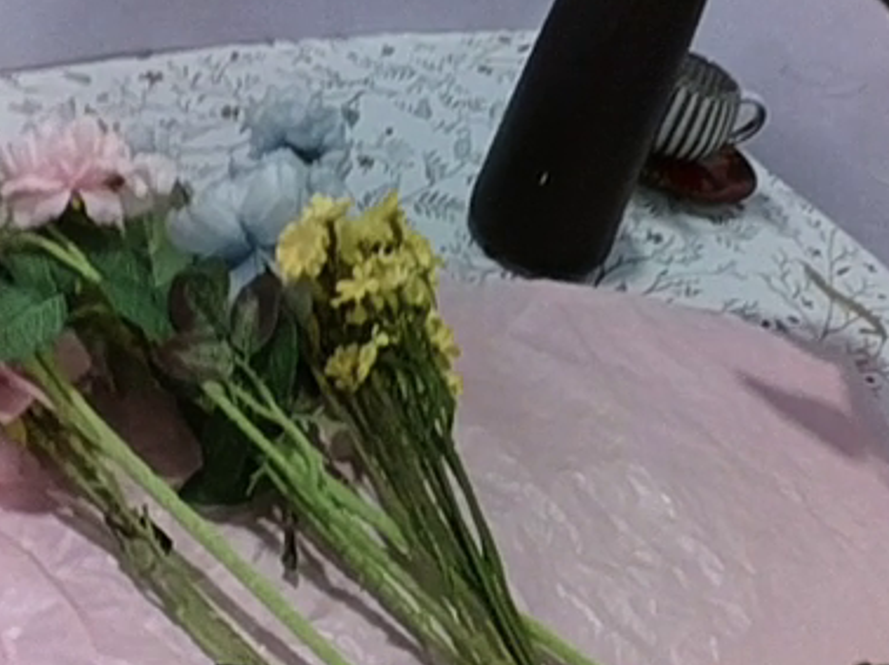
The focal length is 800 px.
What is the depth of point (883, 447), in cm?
47.2
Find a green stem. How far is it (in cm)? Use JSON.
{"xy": [83, 419], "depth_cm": 25.6}
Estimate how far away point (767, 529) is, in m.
0.39
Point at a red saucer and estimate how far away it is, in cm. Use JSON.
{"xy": [723, 179], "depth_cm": 65.4}
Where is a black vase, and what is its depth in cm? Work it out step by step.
Position in the image: (565, 160)
Edge pixels: (524, 72), (656, 126)
Size in the image = √((656 − 524)² + (126 − 72)²) = 143 px
Physical size ≈ 8.1 cm
Depth = focal length × physical size / size in the image = 800 × 8.1 / 143 = 45.3 cm
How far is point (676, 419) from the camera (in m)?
0.43
